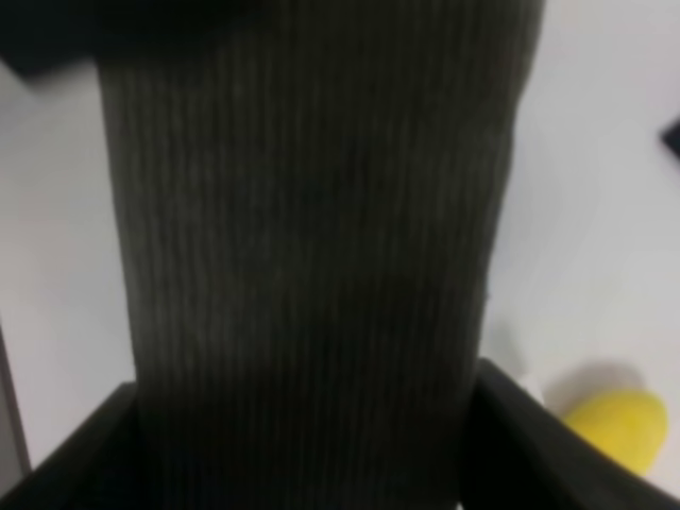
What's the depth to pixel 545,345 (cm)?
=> 33 centimeters.
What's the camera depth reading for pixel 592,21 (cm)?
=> 38 centimeters.
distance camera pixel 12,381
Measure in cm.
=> 31 centimeters.
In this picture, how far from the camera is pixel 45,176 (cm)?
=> 34 centimeters.
